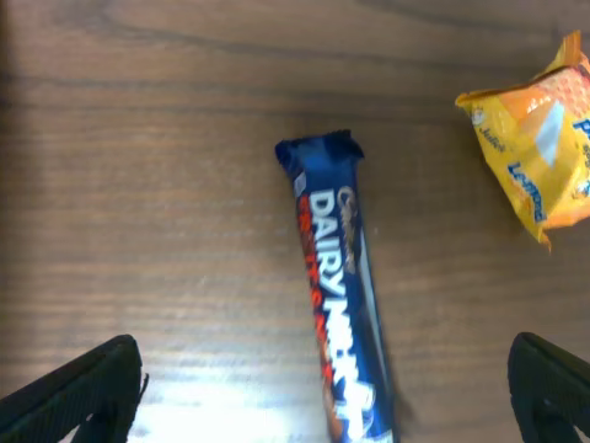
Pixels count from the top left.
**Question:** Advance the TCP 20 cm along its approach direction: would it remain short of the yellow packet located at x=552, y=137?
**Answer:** No

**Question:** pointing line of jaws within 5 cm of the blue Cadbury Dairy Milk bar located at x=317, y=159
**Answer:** Yes

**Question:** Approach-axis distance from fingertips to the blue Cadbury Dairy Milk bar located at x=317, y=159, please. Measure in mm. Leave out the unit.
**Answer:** 84

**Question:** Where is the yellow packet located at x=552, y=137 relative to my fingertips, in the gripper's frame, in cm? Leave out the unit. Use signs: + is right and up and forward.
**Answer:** 9.3, 3.6, 8.6

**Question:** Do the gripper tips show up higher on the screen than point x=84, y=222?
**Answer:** No

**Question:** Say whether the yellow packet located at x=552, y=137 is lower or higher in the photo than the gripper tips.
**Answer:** Higher

